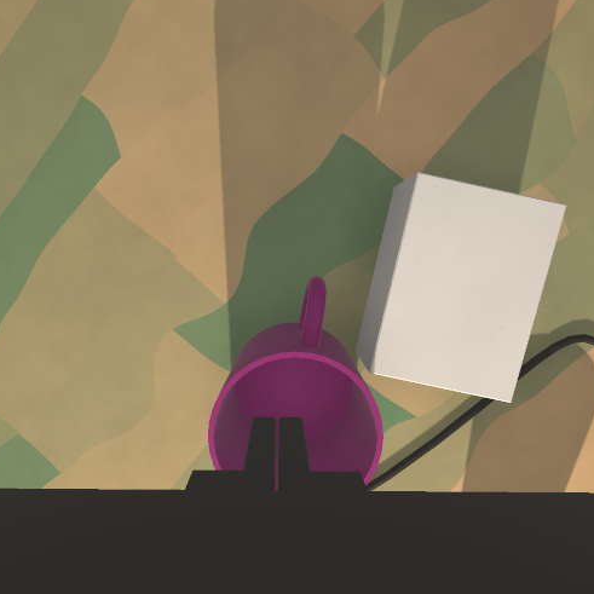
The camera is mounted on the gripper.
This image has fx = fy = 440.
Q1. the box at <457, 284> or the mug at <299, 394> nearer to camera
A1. The nearer to the camera, of the box at <457, 284> and the mug at <299, 394>, is the box.

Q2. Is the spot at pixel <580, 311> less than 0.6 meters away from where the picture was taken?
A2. yes

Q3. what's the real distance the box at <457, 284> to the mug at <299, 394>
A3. The straight-line distance between the box at <457, 284> and the mug at <299, 394> is 0.133 meters.

